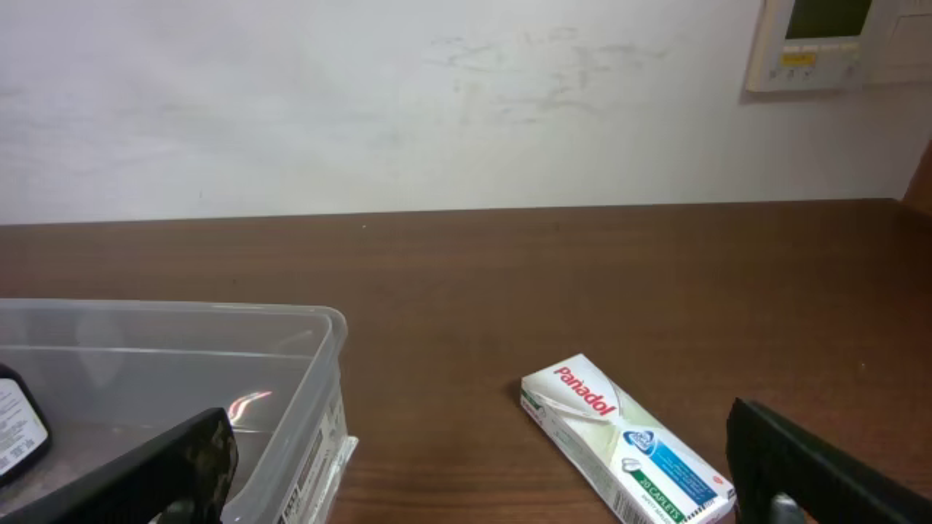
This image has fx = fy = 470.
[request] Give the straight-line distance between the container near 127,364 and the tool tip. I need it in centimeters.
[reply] about 28.5 cm
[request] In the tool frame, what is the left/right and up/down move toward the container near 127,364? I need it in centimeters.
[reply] left by 20.8 cm and down by 10.8 cm
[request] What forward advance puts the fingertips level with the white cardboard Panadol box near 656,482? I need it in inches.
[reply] about 3.9 in
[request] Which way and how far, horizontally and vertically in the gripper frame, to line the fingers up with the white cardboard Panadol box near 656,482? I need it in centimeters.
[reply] right by 9.7 cm and down by 12.9 cm
